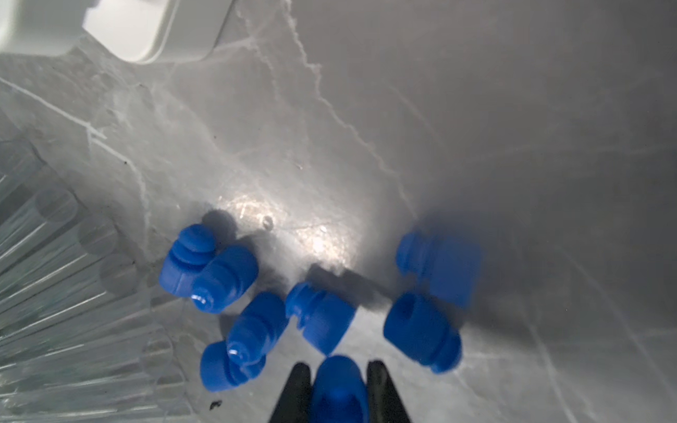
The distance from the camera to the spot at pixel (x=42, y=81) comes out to 126 mm.
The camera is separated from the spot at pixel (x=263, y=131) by 105 mm.
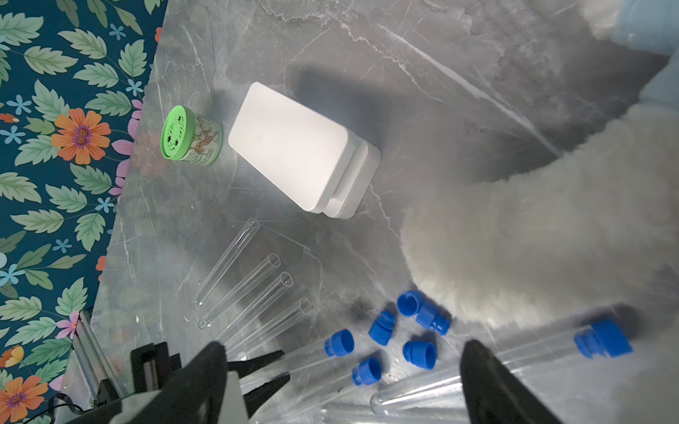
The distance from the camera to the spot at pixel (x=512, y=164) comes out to 191 mm.
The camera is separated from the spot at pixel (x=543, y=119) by 183 mm.
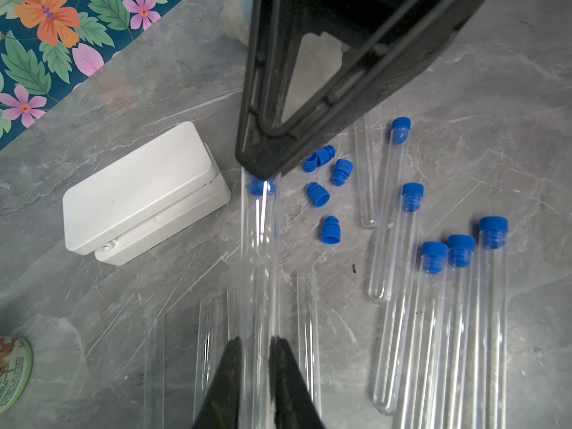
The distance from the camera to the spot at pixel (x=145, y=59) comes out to 352 mm.
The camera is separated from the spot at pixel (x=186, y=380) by 184 mm.
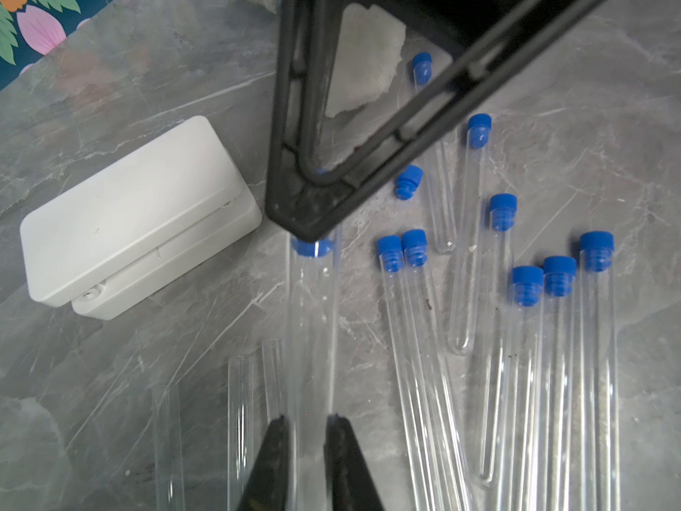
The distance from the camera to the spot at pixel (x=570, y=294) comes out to 202 mm.
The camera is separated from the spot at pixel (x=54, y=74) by 322 mm.
